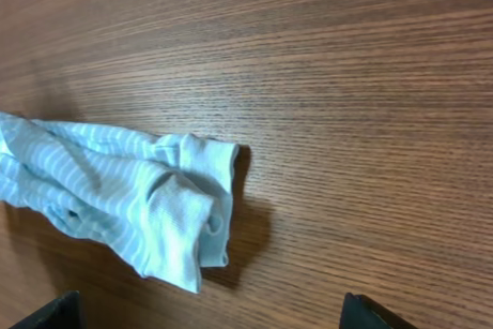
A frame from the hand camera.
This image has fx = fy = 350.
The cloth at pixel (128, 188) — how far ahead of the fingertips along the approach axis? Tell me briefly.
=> Approximately 11.2 centimeters.
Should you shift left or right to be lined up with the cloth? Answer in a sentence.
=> That's left.
